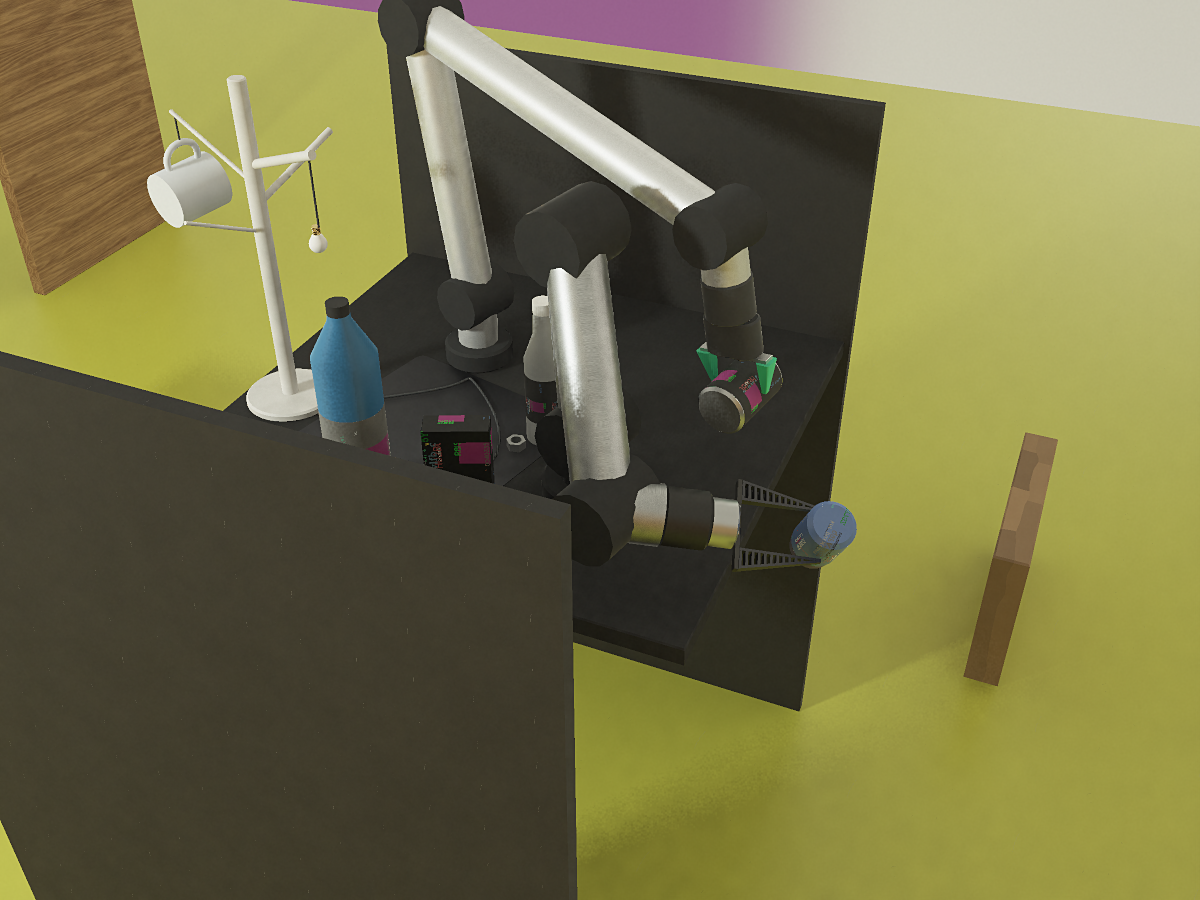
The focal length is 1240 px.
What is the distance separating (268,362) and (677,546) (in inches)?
99.68

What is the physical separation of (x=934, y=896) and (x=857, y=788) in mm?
264

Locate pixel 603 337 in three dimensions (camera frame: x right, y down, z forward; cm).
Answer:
(0.4, -13.6, 150.0)

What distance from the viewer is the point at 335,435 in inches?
64.96

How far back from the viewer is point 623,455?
58.90 inches

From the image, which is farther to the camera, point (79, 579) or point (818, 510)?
point (818, 510)

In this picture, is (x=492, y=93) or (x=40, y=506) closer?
(x=40, y=506)

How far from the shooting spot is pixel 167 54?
6.049 meters

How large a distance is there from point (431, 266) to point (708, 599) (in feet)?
3.333

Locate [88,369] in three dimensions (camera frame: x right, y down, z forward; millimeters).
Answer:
(-1536, -242, 3729)

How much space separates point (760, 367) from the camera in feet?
5.419

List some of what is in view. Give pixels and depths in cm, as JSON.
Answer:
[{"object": "nut", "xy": [516, 443], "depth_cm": 183.8}, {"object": "mug", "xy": [188, 185], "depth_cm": 182.4}]

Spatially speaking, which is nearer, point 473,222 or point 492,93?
point 492,93

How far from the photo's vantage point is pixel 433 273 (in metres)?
2.300

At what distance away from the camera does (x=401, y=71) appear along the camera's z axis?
2159 mm

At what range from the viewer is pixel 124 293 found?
4.109 metres

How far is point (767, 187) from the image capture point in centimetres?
200.4

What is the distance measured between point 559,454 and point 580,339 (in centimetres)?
23.1
